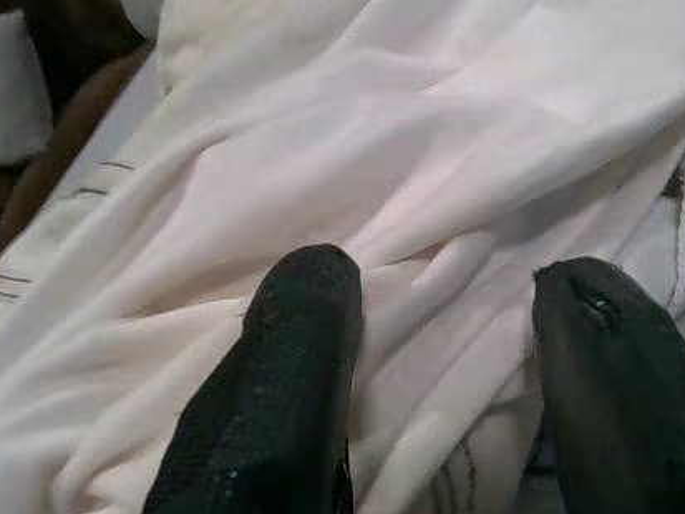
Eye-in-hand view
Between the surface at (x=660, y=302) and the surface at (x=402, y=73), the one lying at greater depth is the surface at (x=402, y=73).
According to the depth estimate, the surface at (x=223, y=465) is 6.3 centimeters from the camera.
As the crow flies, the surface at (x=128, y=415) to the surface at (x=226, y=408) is 6.1 centimeters.
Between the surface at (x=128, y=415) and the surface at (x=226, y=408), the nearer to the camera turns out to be the surface at (x=226, y=408).
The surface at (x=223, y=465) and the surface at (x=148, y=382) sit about 6.6 centimeters from each other.
